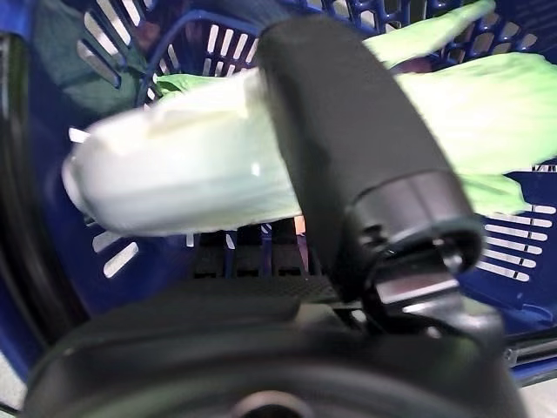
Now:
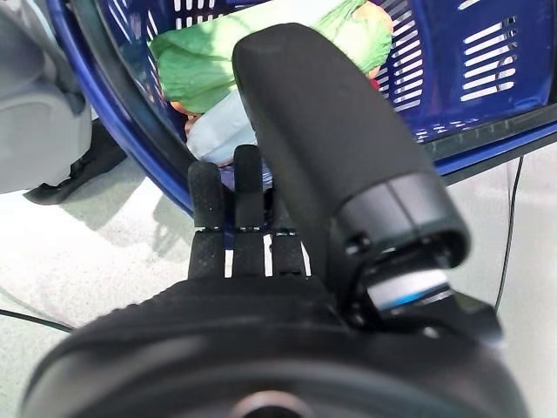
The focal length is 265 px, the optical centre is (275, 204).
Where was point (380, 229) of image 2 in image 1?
moved
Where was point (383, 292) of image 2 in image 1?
moved
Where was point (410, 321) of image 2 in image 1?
on the gripper
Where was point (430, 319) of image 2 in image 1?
on the gripper
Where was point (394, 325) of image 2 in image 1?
on the gripper
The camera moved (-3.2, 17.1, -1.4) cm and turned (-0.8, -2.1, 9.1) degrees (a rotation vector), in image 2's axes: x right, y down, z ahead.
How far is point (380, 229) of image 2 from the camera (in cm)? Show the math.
Same point in image 1: it moved, so can't triangulate
Estimated depth ≈ 4.9 cm
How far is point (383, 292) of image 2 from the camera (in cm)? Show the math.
Same point in image 1: it moved, so can't triangulate
Estimated depth ≈ 5.4 cm
